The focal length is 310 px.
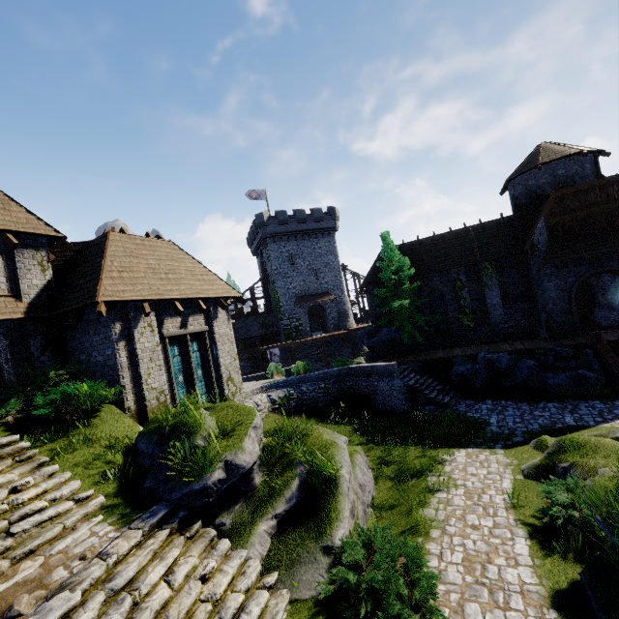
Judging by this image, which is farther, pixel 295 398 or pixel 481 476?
pixel 295 398

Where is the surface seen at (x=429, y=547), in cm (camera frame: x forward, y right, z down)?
(714, 278, 550)

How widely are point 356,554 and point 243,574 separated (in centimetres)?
223

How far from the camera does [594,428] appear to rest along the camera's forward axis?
39.0 ft

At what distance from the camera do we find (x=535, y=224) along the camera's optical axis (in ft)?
67.1

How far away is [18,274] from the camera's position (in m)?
10.8

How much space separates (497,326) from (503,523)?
18.8 m

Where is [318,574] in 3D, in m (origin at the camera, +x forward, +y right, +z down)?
(6.05, 0.18, 5.19)

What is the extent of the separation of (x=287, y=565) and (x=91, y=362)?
940 cm

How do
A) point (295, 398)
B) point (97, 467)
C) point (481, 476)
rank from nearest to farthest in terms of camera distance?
point (97, 467)
point (481, 476)
point (295, 398)

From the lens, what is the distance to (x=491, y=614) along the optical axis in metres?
5.36

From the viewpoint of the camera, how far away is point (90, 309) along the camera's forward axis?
35.8ft

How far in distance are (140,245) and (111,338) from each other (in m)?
4.75

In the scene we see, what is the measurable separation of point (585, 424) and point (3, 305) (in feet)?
71.4

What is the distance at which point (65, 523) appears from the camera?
6.21 meters

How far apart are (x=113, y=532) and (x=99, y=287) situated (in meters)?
7.13

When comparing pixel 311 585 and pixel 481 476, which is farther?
pixel 481 476

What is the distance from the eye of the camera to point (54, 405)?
8625mm

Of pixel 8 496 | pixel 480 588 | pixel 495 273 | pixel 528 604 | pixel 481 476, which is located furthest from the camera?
pixel 495 273

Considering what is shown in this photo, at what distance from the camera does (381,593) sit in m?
5.61

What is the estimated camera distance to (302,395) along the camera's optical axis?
746 inches

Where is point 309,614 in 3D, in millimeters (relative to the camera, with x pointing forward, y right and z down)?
(5512, 9, 5434)
